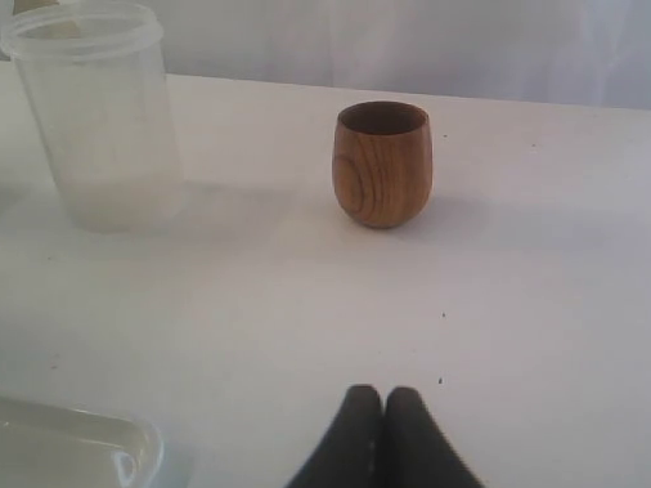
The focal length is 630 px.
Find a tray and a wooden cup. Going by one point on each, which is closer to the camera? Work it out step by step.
Tray: pixel (121, 444), depth ≈ 33.1 cm
Wooden cup: pixel (380, 166), depth ≈ 47.8 cm
Compare the depths: 33.1 < 47.8
Closer to the camera: tray
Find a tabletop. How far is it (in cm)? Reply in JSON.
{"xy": [609, 323], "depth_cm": 41.4}
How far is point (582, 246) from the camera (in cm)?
48.9
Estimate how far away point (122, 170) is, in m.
0.488
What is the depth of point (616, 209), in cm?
53.3
